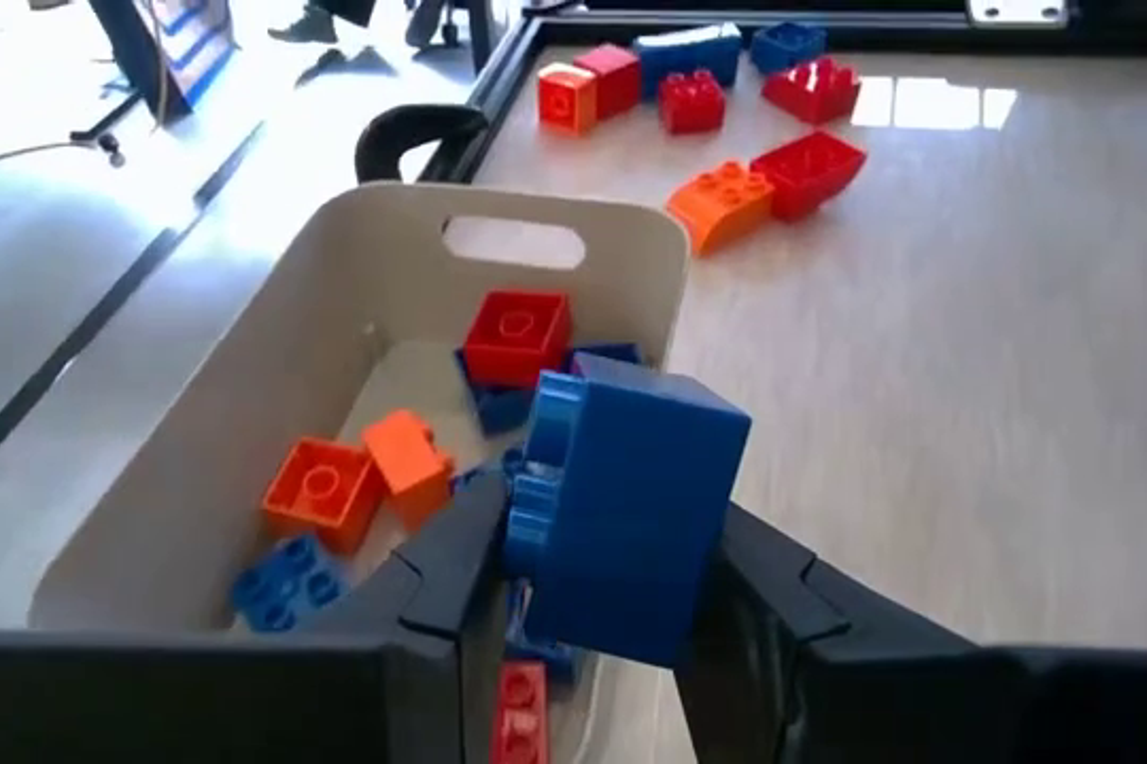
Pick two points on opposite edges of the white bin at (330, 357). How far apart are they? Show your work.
True size ≈ 19.6 cm
Opposite edges: (70, 540), (626, 204)
Size in pixels = √((626 - 70)² + (540 - 204)²) = 650 px
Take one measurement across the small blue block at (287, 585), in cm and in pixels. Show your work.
True size ≈ 3.1 cm
Opposite edges: (245, 618), (326, 557)
Size in pixels = √((326 - 245)² + (618 - 557)²) = 101 px
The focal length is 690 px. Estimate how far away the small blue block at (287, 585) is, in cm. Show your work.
Depth = focal length · true size / size in pixels = 690 · 3.1 / 101 = 21.2 cm
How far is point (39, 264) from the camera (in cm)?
192.1
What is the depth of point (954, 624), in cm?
21.6
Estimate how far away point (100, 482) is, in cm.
136.1
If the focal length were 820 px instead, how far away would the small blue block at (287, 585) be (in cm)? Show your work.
Depth = focal length · true size / size in pixels = 820 · 3.1 / 101 = 25.2 cm
